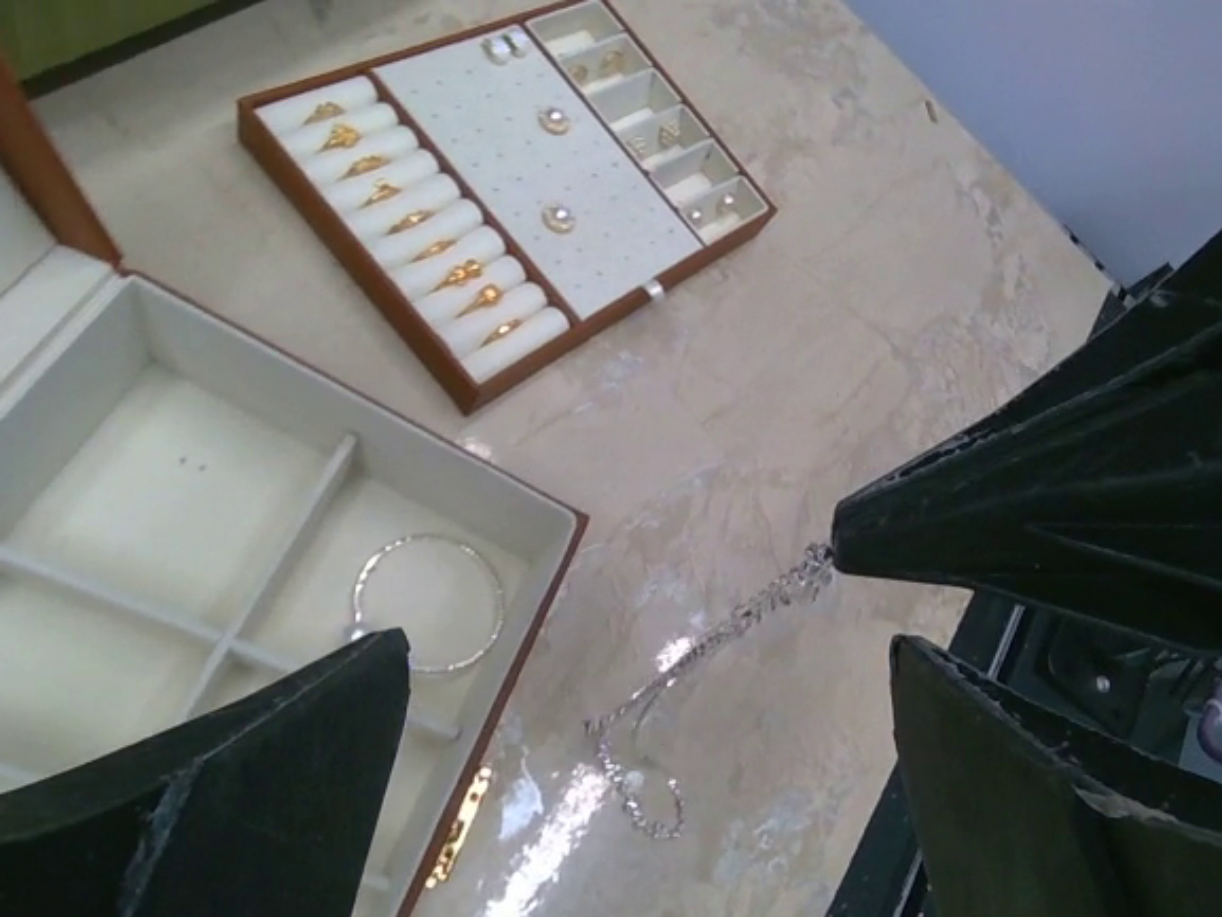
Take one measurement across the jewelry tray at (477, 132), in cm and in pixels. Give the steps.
Physical size ≈ 15.8 cm
Opposite edges: (407, 49), (623, 315)
Apparent size = sqrt((623 - 407)^2 + (315 - 49)^2) = 343 px
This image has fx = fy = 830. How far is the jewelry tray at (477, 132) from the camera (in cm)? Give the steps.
Depth = focal length * physical size / apparent size = 830 * 15.8 / 343 = 38.2 cm
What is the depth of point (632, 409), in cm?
39.9
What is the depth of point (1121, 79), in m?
0.57
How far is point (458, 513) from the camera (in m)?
0.33
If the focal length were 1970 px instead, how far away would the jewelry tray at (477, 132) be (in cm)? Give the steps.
Depth = focal length * physical size / apparent size = 1970 * 15.8 / 343 = 90.7 cm
